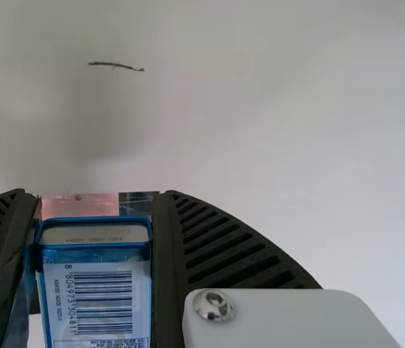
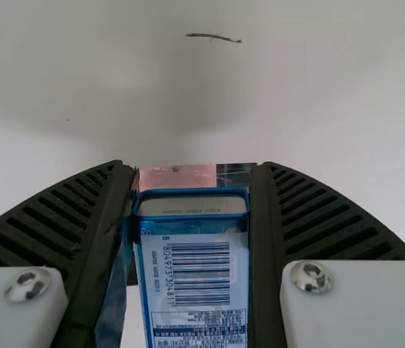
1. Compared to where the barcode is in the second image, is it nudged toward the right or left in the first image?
left
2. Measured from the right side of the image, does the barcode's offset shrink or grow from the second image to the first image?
grow
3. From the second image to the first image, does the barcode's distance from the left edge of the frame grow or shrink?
shrink
